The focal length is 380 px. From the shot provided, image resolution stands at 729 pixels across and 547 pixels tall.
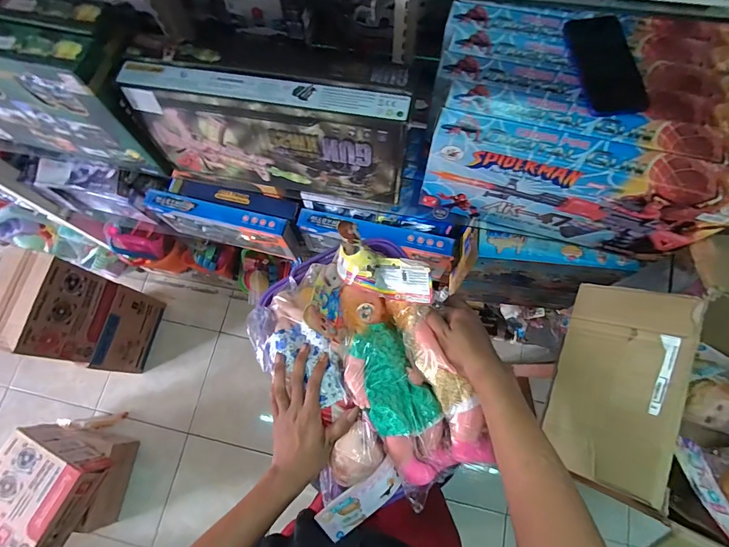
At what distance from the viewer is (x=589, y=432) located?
480 mm

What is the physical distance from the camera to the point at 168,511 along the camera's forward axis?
1.28 meters

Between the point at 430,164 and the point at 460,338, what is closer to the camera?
the point at 460,338

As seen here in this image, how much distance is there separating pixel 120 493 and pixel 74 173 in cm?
110.0

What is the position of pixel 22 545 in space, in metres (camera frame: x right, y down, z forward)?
(-0.964, 0.766, 1.001)

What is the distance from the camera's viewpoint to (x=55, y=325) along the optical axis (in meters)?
1.04

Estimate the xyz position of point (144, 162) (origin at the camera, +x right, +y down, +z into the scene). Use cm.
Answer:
(-41.1, -20.5, 69.3)

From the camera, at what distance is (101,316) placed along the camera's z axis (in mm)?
1197

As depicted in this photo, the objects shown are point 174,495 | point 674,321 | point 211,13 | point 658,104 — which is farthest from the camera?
point 174,495

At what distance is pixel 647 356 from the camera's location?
1.577ft

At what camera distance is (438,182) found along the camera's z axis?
62.5 centimetres

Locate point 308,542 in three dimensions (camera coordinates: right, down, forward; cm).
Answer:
(-7.4, 35.4, 48.1)

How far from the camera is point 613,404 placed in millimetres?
480

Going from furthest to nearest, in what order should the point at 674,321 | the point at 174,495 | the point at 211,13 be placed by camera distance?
1. the point at 174,495
2. the point at 211,13
3. the point at 674,321

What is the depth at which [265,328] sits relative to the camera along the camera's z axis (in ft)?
2.03

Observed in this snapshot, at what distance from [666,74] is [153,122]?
29.73 inches

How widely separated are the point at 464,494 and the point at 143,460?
1.15m

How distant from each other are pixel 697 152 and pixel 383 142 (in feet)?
1.32

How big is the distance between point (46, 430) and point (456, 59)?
1569mm

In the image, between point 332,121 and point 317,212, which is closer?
point 332,121

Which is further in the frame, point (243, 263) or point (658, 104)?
point (243, 263)

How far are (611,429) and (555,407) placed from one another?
66mm

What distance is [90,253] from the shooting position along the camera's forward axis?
1357 mm
